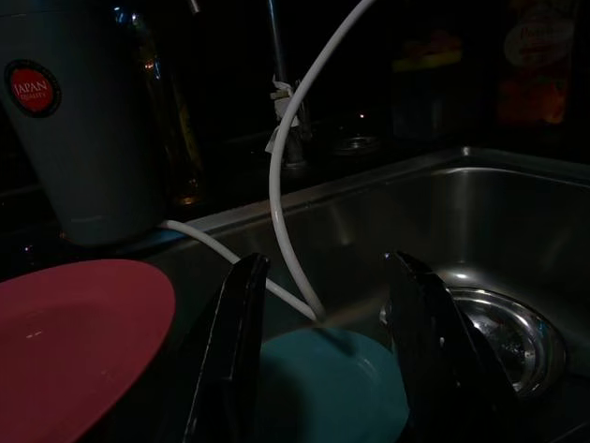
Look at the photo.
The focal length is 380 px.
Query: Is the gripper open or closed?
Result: It is open.
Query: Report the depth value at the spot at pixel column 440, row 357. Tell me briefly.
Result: I'd estimate 2.7 inches.
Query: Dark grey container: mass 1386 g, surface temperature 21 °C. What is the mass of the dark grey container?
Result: The dark grey container has a mass of 1386 g.
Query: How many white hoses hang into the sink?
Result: Just one.
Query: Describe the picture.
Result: A dimly lit kitchen sink is seen past two dark gripper fingers, with plates, a metal dish, a white hose and a dark grey container in view.
